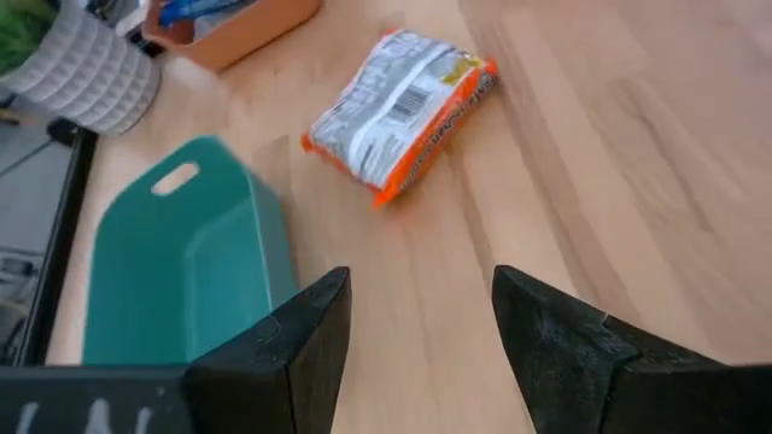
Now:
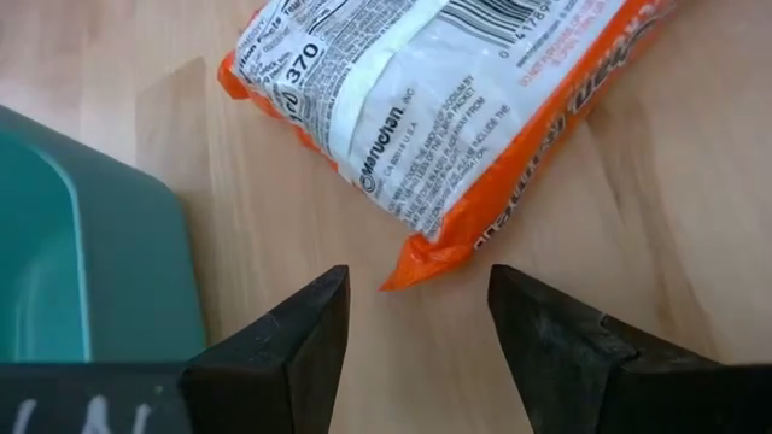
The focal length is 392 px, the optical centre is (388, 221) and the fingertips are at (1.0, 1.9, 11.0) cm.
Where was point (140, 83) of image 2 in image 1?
[254, 148]
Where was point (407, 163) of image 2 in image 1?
[375, 163]
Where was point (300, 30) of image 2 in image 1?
[339, 120]
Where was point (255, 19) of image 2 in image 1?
[319, 118]
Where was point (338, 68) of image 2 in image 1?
[352, 132]
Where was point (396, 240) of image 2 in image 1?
[372, 191]
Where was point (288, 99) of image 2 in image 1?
[333, 145]
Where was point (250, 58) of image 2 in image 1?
[316, 133]
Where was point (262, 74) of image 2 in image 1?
[322, 138]
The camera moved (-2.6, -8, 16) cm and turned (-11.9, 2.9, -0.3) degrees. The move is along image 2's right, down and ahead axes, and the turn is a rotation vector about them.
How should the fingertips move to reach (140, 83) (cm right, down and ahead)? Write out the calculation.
Same point in image 1: (254, 148)
Lens distortion: small
Corrected for the turn = (254, 148) rotated by (11.9, -2.9, 0.3) degrees = (222, 56)
Disparity in x = 222 - 140 = 82 px
Pixels from centre = 222 - 388 = -166 px
Depth = (focal length · move right - pixels from centre · move ahead) / disparity = (392 · (-2.6) - (-166) · 16) / 82 = (-1019.2 - (-2656)) / 82 = 1636.8 / 82 = 20.0 cm
Right of the camera ≈ -12.8 cm
Down from the camera ≈ -7.1 cm
Offset = (right, down, depth) - fingertips = (-12.8, -7.1, 20.0) - (1.0, 1.9, 11.0) = (-13.8, -9.0, 9.0) cm
Between the fingers? no
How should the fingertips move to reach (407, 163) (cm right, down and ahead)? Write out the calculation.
Same point in image 1: (375, 163)
Lens distortion: small
Corrected for the turn = (375, 163) rotated by (11.9, -2.9, 0.3) degrees = (354, 75)
Disparity in y = 75 - 163 = -88 px
Pixels from centre = 75 - 221 = -146 px
Depth = (focal length · move down - pixels from centre · move ahead) / disparity = (392 · (-8) - (-146) · 16) / (-88) = (-3136 - (-2336)) / (-88) = -800 / (-88) = 9.1 cm
Right of the camera = (x - centre x) · depth / focal length = (407 - 388) · 9.1 / 392 = 0.4 cm
Down from the camera = (y - centre y) · depth / focal length = (163 - 221) · 9.1 / 392 = -1.3 cm
Offset = (right, down, depth) - fingertips = (0.4, -1.3, 9.1) - (1.0, 1.9, 11.0) = (-0.6, -3.2, -1.9) cm
Between the fingers? no
